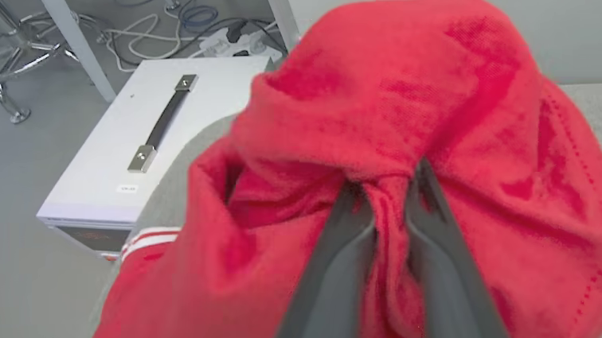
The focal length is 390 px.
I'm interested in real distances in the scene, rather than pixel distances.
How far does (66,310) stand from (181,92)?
44.6 cm

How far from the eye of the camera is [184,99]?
2.297 ft

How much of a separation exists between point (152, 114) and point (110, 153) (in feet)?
0.287

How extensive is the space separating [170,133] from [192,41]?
0.531 m

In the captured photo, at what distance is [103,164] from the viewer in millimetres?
655

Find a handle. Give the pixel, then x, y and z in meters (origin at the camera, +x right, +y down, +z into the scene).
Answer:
(168, 119), at (-0.212, -0.083, 0.679)

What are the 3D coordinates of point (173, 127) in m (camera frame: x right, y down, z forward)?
(-0.199, -0.069, 0.667)

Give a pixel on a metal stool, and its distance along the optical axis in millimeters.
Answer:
(1,49), 1156 millimeters

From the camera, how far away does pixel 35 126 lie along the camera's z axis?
1.118m

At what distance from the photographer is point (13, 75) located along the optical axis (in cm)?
103.8

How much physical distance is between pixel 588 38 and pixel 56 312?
0.971m

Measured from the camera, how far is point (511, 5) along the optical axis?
0.425 meters

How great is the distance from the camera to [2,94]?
3.576 feet

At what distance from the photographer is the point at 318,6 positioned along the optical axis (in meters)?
0.522

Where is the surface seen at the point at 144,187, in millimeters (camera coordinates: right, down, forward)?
(-220, 24, 610)

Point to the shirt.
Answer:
(439, 88)

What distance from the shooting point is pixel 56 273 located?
0.839m
